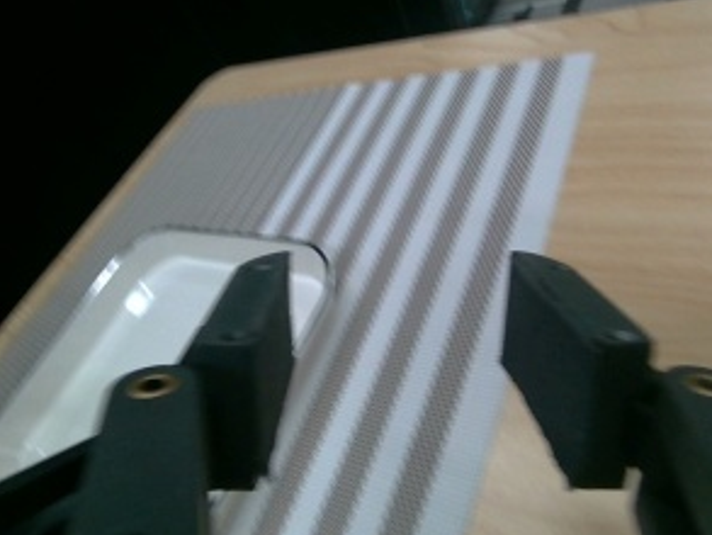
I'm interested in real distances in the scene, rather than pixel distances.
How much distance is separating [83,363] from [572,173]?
0.261 meters

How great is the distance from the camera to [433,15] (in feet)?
3.331

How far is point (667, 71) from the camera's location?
0.763ft

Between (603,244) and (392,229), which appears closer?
(603,244)

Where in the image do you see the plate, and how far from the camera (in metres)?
(159, 310), 0.284 metres

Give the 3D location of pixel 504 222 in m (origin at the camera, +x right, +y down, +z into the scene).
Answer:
(0.062, -0.019, 0.220)

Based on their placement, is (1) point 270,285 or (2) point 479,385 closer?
(1) point 270,285

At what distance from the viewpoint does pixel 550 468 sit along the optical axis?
0.513ft

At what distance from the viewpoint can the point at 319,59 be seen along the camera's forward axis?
384mm

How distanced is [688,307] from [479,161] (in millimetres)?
113

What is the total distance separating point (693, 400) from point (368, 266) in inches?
6.91

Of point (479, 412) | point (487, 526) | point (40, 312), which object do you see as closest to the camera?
point (487, 526)

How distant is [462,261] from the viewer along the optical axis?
8.52 inches

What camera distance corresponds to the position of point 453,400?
0.597 ft

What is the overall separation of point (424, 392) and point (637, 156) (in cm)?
12.8

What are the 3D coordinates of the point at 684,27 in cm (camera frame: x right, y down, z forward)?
(15.4, -11.2, 24.4)

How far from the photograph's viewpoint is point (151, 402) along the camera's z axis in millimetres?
66

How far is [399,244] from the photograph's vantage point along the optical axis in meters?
0.237
